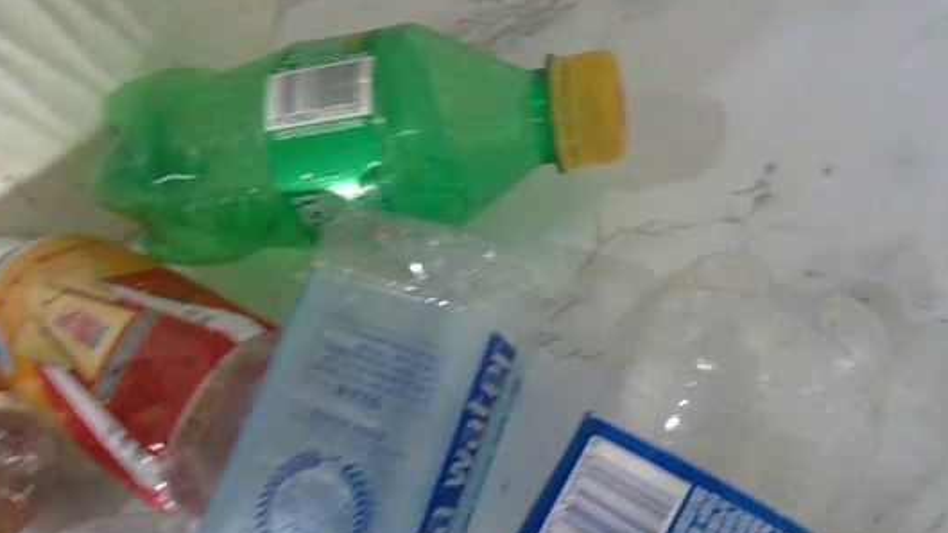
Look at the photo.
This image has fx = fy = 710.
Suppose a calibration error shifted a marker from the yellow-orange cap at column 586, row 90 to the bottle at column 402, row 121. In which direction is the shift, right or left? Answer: Left
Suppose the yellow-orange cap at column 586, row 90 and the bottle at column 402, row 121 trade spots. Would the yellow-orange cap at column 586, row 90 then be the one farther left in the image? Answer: Yes
